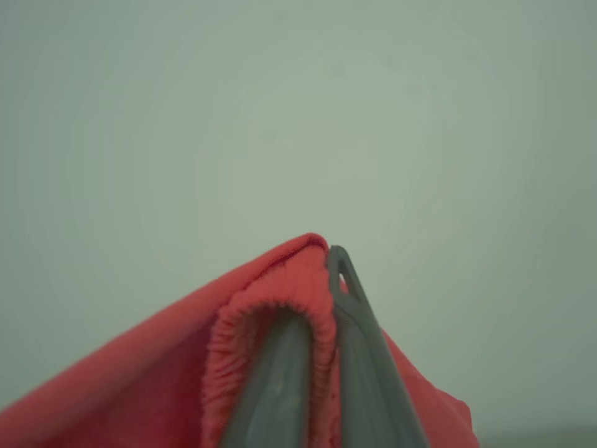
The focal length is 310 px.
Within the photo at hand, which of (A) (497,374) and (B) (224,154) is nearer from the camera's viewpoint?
(B) (224,154)

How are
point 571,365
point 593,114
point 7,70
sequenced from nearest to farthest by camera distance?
point 7,70 → point 593,114 → point 571,365

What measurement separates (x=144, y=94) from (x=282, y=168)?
0.676 feet

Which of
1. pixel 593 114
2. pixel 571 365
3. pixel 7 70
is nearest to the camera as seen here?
pixel 7 70

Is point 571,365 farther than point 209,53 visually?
Yes

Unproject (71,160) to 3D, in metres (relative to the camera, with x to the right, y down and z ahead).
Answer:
(-0.304, -0.085, 0.451)

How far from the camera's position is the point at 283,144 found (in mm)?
475

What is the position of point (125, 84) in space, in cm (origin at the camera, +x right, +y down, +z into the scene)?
(-22.9, -18.6, 44.8)

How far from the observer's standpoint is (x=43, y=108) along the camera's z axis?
440 mm

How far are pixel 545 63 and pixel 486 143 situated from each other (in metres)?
0.166

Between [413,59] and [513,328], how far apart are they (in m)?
0.536

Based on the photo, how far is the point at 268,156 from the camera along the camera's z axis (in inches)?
18.74

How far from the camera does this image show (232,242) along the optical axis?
0.483m

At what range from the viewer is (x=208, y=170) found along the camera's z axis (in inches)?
18.55

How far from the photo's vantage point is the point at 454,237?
0.519 meters

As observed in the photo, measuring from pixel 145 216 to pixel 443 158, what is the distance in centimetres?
47.7

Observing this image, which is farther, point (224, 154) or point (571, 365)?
point (571, 365)

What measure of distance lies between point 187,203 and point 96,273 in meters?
0.163

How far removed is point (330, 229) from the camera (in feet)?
1.617

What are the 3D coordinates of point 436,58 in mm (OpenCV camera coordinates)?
(214, -259, 466)

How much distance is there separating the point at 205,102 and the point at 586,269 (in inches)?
30.04

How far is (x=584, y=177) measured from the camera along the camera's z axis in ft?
1.669

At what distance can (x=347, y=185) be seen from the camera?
49.1 cm
